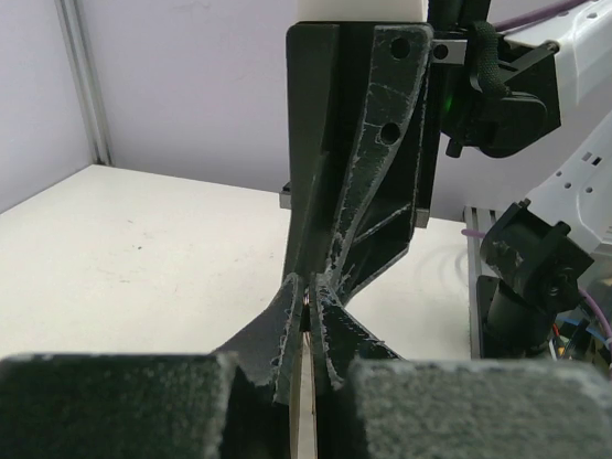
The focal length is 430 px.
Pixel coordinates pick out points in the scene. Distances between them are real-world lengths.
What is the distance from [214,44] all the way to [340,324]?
0.72 meters

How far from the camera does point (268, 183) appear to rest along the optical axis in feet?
2.70

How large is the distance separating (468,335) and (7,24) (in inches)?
31.26

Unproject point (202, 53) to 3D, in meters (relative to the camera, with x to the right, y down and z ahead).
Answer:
(-0.177, -0.300, 0.736)

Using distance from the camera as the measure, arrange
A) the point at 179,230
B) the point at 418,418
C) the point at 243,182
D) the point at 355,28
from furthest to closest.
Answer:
the point at 243,182 → the point at 179,230 → the point at 355,28 → the point at 418,418

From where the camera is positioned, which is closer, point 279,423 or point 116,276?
point 279,423

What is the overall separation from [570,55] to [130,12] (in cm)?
70.8

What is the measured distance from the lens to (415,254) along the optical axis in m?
0.60

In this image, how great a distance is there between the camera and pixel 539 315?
0.42 meters

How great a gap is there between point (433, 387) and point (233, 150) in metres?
0.81

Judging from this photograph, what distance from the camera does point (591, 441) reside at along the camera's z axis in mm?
30

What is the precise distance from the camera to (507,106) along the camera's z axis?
10.39 inches

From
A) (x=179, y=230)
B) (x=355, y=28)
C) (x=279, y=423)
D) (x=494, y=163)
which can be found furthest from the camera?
(x=494, y=163)

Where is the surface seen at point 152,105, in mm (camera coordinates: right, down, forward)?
(-288, -233, 811)

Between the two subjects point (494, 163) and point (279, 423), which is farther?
point (494, 163)

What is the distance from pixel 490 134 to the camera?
0.901 ft

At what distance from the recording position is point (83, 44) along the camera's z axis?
2.566ft

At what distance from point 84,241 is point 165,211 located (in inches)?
5.08

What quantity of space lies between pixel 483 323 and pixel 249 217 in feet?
1.21

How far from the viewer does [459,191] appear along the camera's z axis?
2.396 ft

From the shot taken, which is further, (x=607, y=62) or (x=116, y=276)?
(x=116, y=276)

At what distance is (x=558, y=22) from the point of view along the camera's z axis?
0.959 feet

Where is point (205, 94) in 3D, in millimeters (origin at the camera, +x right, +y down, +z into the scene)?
(-178, -240, 769)
